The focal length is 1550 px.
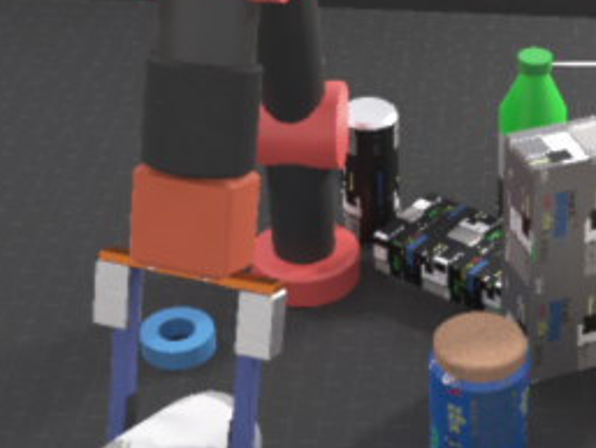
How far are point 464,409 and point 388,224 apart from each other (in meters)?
0.330

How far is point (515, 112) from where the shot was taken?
1.399 metres

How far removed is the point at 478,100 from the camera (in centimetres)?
169.2

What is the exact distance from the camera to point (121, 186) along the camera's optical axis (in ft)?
5.186

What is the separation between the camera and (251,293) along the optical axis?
0.926 meters

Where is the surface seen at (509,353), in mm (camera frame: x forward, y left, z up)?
(1130, -153, -95)

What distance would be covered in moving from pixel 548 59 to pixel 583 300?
0.793 feet

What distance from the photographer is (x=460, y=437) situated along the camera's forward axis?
1.157 m

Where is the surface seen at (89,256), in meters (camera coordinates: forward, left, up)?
(1.485, 0.190, -0.031)

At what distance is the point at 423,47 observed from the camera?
1796 mm

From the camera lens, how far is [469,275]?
136.7 centimetres

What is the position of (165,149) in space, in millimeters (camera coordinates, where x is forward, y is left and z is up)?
(903, 73, 41)

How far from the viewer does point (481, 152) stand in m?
1.605

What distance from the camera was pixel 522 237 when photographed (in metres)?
1.229
